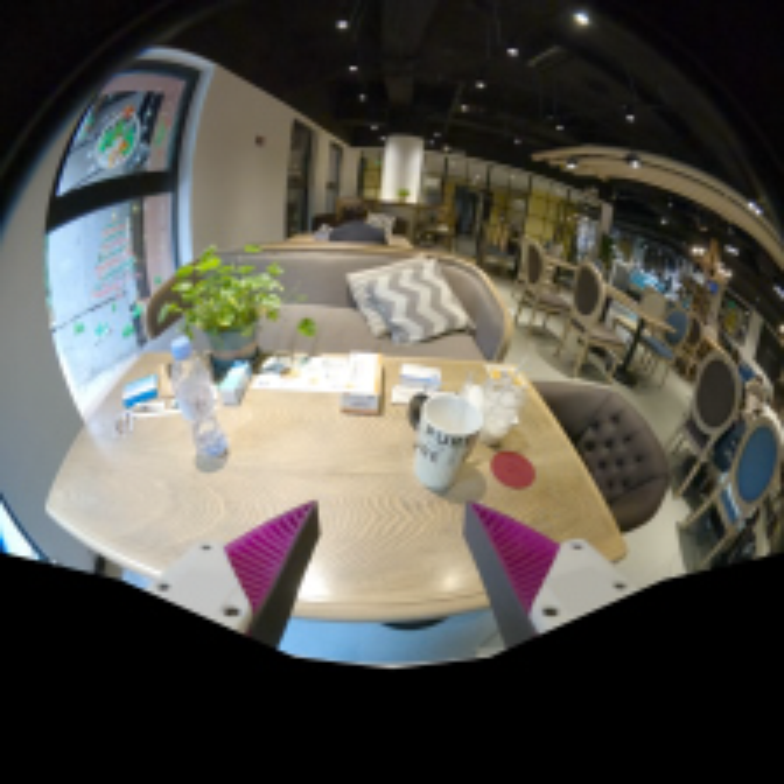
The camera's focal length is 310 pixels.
Query: If this photo were printed on thin paper and viewed through the back against a light, would the leafy green plant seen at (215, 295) appear to the right or left of the cup?
Result: right
Query: If the leafy green plant and the cup traded places, would the leafy green plant end up to the right or left of the cup?
Result: right
Query: For the sentence 'the zigzag pillow seen at (414, 302) is ___ than the cup', which word would give a wrong statement, smaller or bigger?
Result: smaller
Query: Which would take more copies to span the length of a table: the zigzag pillow seen at (414, 302) or the cup?
Result: the cup
